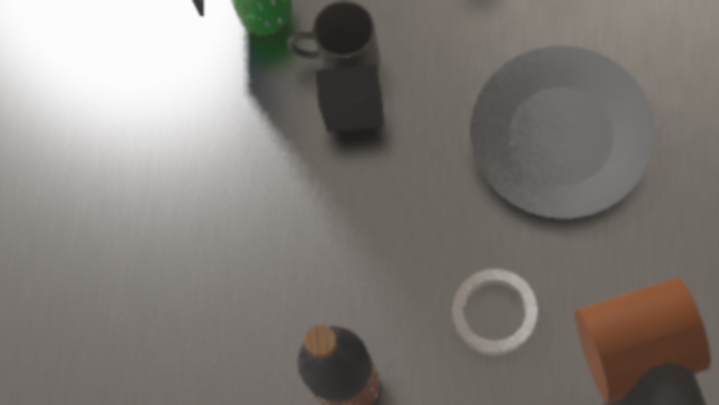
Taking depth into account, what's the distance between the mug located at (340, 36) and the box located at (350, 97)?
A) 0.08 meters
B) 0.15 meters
B

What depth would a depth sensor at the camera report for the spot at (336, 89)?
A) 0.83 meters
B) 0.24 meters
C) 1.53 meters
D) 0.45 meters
C

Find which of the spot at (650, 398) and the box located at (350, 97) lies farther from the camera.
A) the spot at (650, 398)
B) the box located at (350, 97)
B

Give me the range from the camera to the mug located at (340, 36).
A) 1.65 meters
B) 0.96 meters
A

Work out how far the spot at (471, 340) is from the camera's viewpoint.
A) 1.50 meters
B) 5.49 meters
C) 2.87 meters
A

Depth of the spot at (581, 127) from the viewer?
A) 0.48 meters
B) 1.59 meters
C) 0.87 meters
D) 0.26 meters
B

